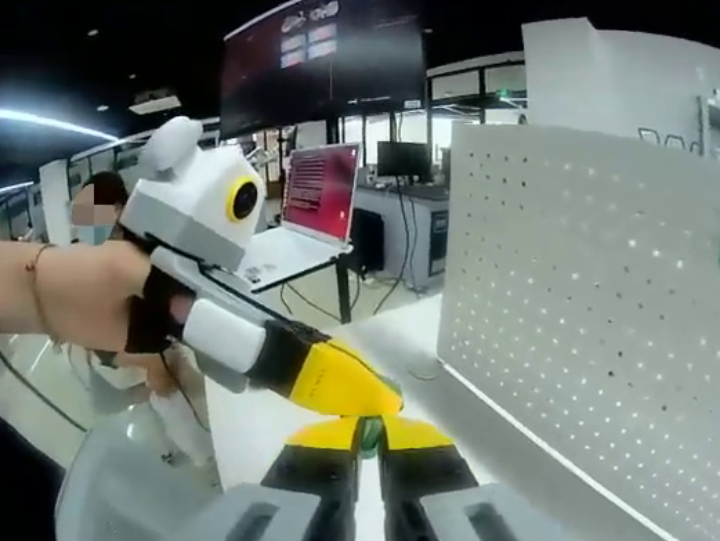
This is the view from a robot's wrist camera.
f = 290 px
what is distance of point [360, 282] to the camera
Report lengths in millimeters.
approximately 2748 millimeters
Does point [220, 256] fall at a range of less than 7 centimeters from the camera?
no
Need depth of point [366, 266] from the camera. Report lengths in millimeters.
approximately 2835 millimeters
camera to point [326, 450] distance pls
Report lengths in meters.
approximately 0.075 meters
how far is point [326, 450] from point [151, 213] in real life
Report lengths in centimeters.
approximately 13.1 centimeters
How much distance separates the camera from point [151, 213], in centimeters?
approximately 11.6 centimeters
